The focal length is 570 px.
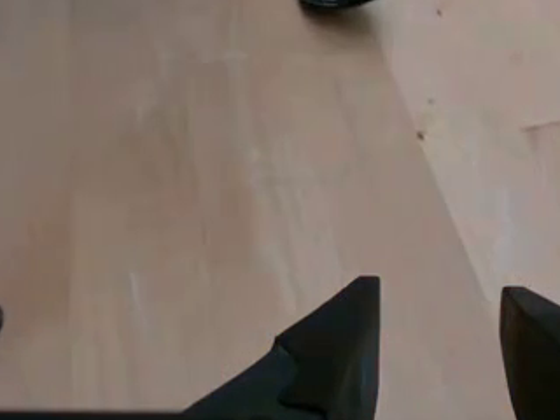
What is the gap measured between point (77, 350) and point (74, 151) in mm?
85

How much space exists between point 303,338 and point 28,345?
15.5 cm

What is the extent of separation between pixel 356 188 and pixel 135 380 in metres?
0.104

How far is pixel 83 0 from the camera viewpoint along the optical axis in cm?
29.9

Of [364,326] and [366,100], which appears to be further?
[366,100]

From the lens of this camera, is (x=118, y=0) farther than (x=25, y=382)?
Yes

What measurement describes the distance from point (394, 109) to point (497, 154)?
50 mm

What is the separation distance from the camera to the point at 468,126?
0.784 feet

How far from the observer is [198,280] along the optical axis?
0.211 meters

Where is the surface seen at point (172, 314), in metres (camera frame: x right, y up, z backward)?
(-0.035, -0.036, -0.205)

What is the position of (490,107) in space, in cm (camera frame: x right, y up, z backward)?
(9.5, 4.7, -24.4)

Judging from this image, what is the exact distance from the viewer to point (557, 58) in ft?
0.847

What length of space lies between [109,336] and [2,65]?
0.145 meters

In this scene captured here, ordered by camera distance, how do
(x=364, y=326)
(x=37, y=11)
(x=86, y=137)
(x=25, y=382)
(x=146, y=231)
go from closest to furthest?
(x=364, y=326)
(x=25, y=382)
(x=146, y=231)
(x=86, y=137)
(x=37, y=11)

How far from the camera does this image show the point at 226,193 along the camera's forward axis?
231 mm

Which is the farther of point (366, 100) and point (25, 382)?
point (366, 100)

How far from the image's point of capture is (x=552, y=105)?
24.2cm

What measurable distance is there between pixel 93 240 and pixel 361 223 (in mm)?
98

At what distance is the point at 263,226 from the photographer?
22.1 cm

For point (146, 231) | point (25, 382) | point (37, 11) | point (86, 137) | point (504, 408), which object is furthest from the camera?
point (37, 11)

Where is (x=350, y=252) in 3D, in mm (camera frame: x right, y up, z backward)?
(27, -16, -211)

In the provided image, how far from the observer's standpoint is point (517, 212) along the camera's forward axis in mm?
213

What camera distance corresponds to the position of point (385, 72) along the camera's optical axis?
260mm
